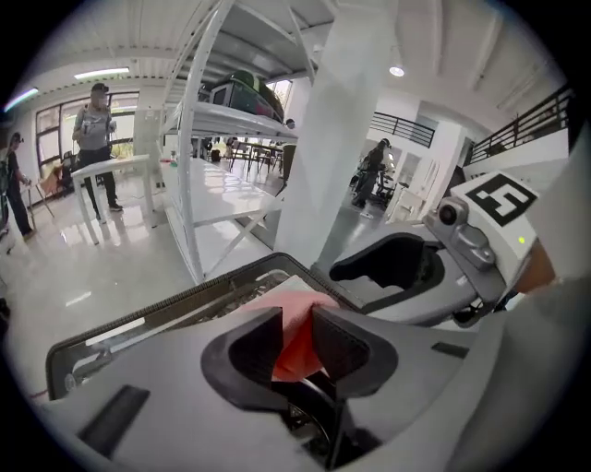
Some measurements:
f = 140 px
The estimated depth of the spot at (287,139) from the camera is 0.719m.
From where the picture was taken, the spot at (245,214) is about 0.655m away.
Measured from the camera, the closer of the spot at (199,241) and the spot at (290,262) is the spot at (290,262).
